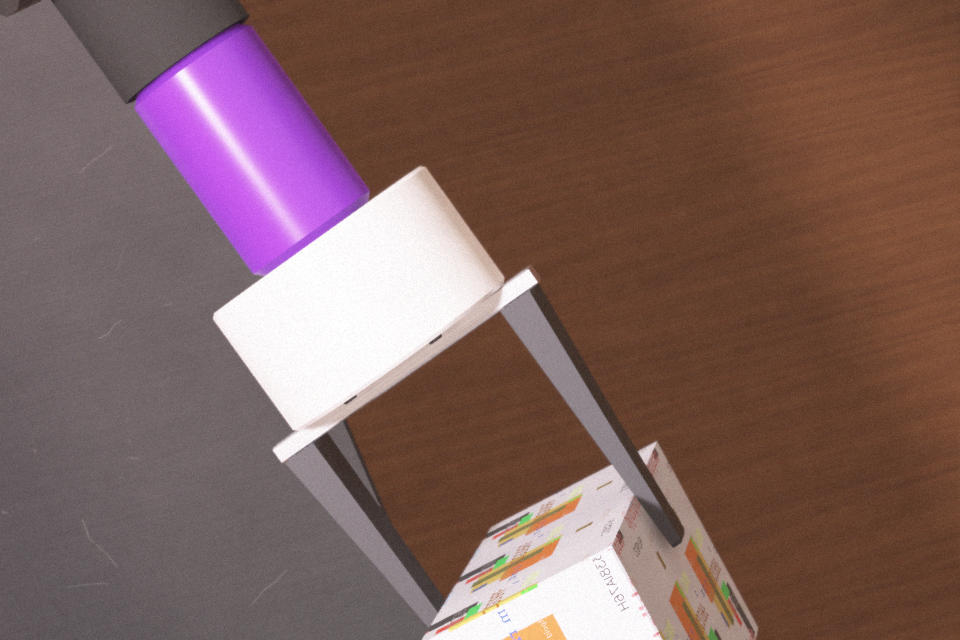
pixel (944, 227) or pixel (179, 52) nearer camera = pixel (179, 52)
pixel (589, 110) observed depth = 237.2 cm
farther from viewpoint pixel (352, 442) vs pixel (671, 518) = pixel (352, 442)
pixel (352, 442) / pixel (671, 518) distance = 23.5 cm
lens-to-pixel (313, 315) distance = 107.5 cm
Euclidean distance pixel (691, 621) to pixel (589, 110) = 130.6 cm
